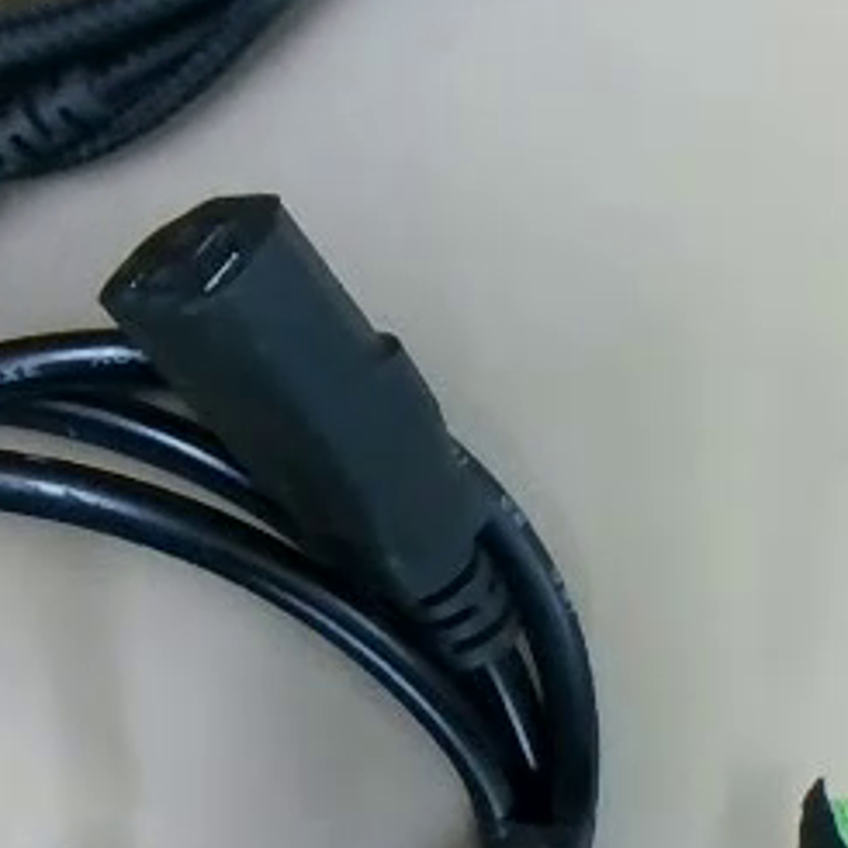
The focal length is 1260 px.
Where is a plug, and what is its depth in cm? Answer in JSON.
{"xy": [354, 448], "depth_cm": 12.1}
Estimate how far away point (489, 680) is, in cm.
14.9
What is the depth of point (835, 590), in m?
0.163
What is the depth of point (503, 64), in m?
0.135
